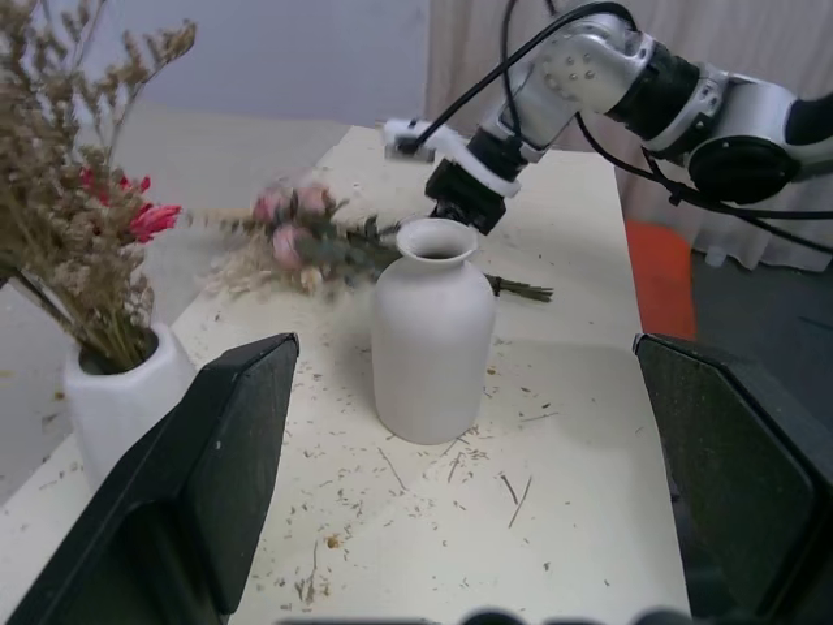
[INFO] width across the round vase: 2.8in
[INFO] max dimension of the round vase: 5.7in
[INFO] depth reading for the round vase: 11.0in
